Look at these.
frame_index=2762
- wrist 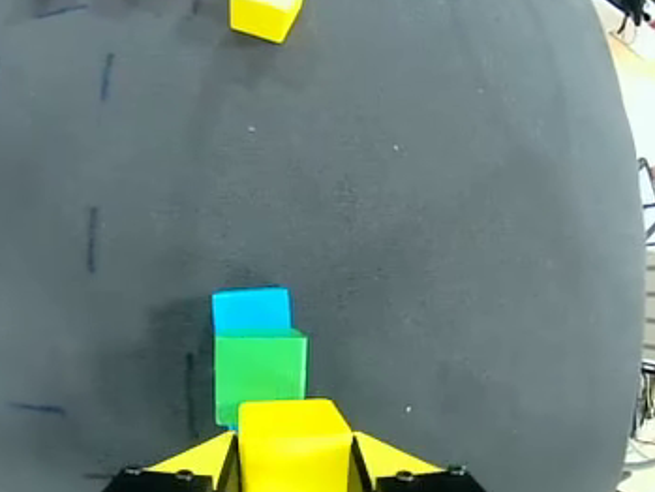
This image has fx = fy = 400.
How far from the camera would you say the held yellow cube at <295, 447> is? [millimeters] 95 mm.
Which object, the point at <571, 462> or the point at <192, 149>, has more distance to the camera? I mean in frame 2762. The point at <571, 462>.
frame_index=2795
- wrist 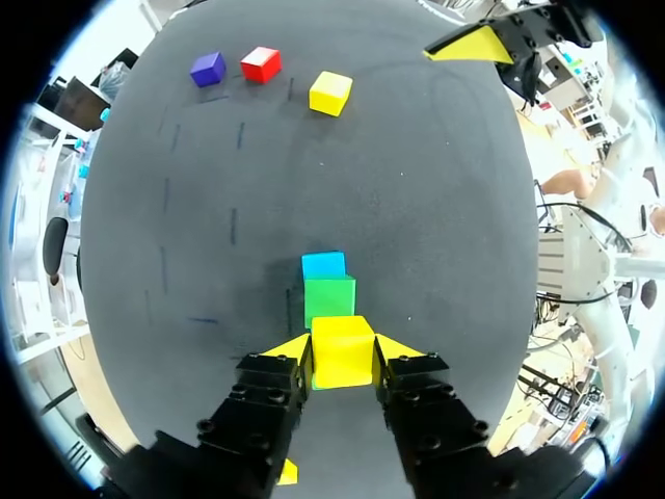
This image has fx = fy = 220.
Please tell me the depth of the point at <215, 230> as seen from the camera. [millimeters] 172 mm.
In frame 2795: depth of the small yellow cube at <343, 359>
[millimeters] 99 mm.
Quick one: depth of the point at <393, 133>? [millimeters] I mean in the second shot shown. 190 mm.
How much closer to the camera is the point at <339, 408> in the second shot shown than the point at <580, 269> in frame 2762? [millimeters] 37 mm.
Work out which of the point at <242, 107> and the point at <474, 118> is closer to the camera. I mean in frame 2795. The point at <242, 107>.
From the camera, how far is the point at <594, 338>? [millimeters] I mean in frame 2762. 224 mm.
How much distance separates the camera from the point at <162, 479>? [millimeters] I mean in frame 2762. 66 mm.
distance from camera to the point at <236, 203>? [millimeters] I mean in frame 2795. 174 mm.
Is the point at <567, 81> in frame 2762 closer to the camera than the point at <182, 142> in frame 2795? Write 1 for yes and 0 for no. 0
